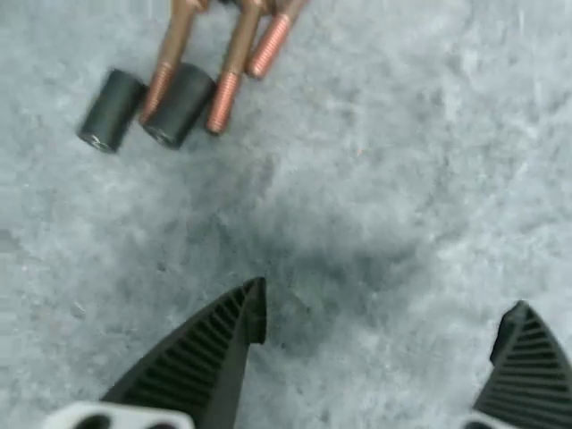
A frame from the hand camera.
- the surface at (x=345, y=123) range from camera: 0.176 m
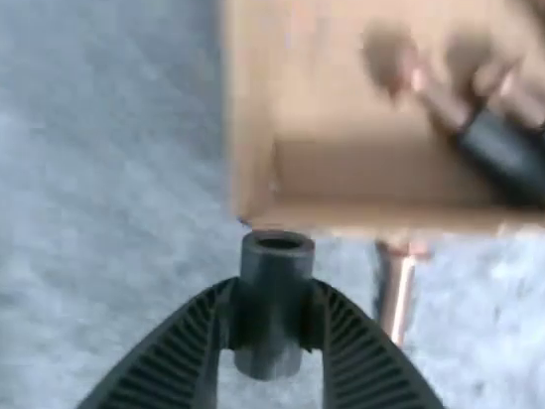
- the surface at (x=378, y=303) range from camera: 0.172 m
